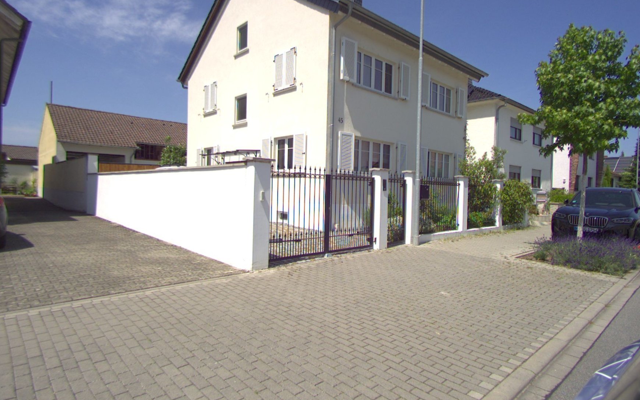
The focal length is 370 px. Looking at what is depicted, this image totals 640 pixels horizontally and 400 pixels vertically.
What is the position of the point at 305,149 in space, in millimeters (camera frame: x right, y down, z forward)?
(-474, -1597, 11844)

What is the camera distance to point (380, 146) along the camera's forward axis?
13.3 m

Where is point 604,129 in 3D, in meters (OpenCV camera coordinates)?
(5.94, -1.43, 7.73)

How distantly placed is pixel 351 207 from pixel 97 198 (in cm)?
985

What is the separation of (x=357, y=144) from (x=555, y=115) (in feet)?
19.5

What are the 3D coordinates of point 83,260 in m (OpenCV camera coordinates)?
(-4.19, 1.03, 6.43)

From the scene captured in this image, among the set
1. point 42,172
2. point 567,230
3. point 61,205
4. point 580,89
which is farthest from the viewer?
point 42,172

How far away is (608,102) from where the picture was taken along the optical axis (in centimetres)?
766

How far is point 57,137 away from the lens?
22.0 m

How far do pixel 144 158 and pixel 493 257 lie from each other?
27.3 m

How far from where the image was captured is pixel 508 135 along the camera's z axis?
70.3ft

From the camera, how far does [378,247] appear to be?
28.2ft

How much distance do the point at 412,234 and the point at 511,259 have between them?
2.37m

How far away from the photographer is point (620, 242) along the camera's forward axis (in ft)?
25.4

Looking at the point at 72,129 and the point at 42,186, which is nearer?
the point at 72,129

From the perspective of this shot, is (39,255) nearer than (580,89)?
Yes

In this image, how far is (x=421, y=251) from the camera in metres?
8.54

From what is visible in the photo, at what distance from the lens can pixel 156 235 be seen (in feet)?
30.7

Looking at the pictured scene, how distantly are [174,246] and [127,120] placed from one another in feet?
81.3

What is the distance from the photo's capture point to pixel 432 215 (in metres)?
12.5

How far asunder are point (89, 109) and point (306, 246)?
2679 cm

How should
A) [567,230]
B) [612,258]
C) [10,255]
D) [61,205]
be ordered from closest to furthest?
1. [10,255]
2. [612,258]
3. [567,230]
4. [61,205]

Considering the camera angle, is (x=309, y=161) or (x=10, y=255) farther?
(x=309, y=161)
